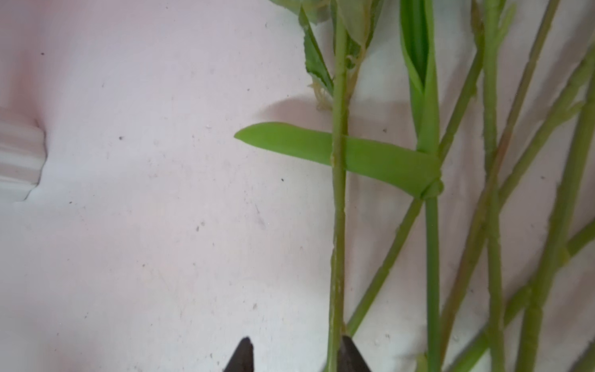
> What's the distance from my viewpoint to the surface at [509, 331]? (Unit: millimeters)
117 mm from the camera.
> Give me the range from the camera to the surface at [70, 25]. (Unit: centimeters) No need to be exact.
Somewhere near 27 cm.
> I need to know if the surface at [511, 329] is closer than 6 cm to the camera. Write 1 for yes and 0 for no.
0
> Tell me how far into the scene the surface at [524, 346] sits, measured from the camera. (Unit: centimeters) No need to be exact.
About 11 cm.
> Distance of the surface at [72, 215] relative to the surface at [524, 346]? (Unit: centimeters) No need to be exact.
The distance is about 31 cm.
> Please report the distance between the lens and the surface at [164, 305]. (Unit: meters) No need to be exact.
About 0.18 m.
